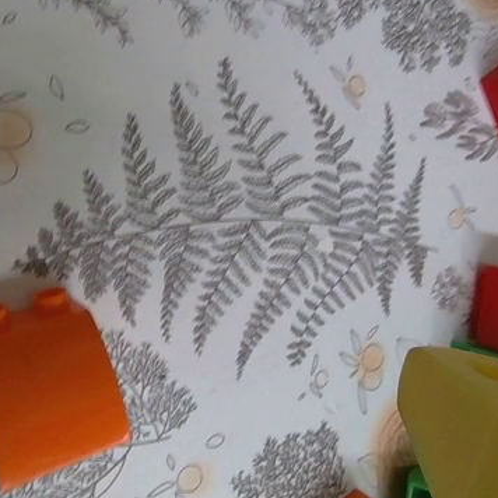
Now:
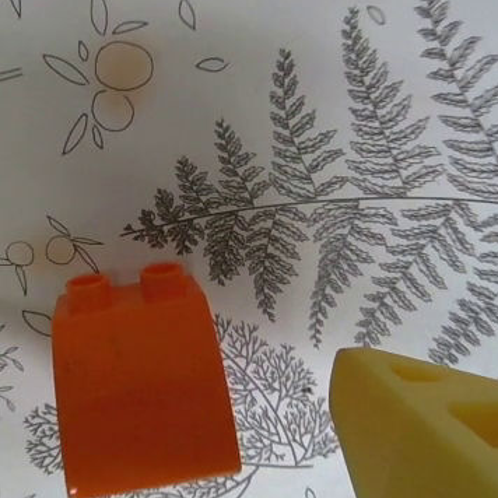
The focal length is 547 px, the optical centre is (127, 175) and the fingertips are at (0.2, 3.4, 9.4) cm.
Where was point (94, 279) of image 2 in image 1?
out of view
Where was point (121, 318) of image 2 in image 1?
[25, 335]
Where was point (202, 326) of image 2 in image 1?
[91, 333]
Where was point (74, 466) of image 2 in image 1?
[2, 459]
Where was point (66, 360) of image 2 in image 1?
out of view
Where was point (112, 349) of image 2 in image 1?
[23, 360]
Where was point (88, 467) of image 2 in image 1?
[14, 458]
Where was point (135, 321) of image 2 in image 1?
[37, 336]
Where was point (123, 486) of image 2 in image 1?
[45, 467]
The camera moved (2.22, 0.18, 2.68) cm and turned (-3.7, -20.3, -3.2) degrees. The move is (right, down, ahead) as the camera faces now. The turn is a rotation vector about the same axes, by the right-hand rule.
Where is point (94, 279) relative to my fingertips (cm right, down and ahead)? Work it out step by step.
In image 1: out of view, so can't triangulate
Depth by eye ≈ 11.7 cm
Right of the camera = (x - centre x) * depth / focal length = (94 - 127) * 11.7 / 547 = -0.7 cm
Down from the camera = (y - centre y) * depth / focal length = (279 - 175) * 11.7 / 547 = 2.2 cm
From the fingertips = (right, down, depth) - fingertips = (-0.7, 2.2, 11.7) - (0.2, 3.4, 9.4) = (-0.9, -1.2, 2.3) cm
Between the fingers? no
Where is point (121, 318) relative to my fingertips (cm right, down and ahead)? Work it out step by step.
In image 1: (25, 335)
Lens distortion: small
Corrected for the turn = (25, 335) rotated by (3.7, 20.3, 3.2) degrees = (213, 296)
Disparity in x = 213 - 121 = 92 px
Pixels from centre = 213 - 127 = 86 px
Depth = (focal length * move right - pixels from centre * move ahead) / disparity = (547 * 2.22 - 86 * 2.68) / 92 = (1214.34 - 230.48) / 92 = 983.86 / 92 = 10.7 cm
Right of the camera = (x - centre x) * depth / focal length = (121 - 127) * 10.7 / 547 = -0.1 cm
Down from the camera = (y - centre y) * depth / focal length = (318 - 175) * 10.7 / 547 = 2.8 cm
From the fingertips = (right, down, depth) - fingertips = (-0.1, 2.8, 10.7) - (0.2, 3.4, 9.4) = (-0.3, -0.6, 1.3) cm
Between the fingers? maybe
